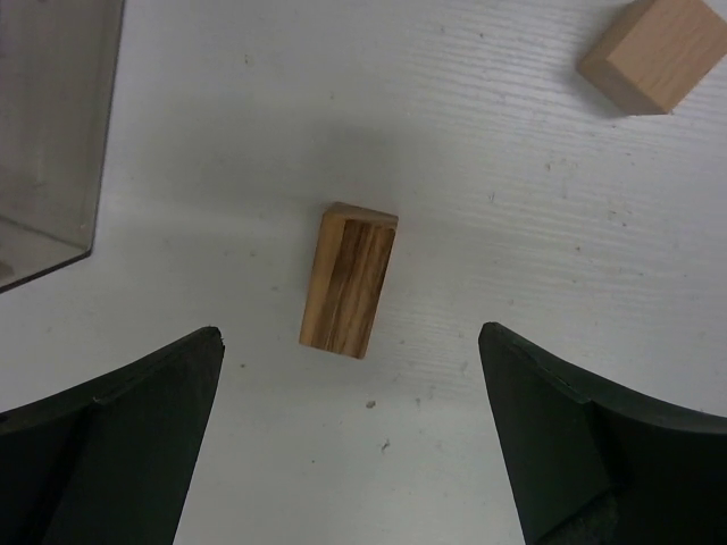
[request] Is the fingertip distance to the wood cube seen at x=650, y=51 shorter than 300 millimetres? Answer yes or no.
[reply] Yes
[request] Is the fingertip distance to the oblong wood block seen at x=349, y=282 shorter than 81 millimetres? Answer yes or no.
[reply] Yes
